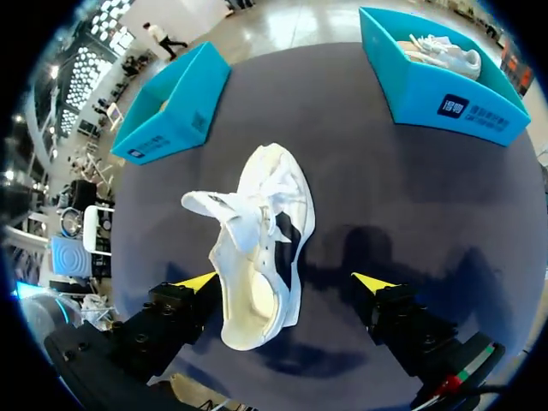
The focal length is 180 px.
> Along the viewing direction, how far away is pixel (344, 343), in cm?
~21.8 centimetres
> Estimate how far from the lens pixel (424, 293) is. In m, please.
~0.196 metres
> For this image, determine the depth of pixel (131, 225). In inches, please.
~17.4 inches
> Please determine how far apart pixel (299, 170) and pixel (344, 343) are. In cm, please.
~28.0 centimetres
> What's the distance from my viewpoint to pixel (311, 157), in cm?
~29.2 centimetres
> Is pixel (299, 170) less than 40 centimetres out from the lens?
Yes
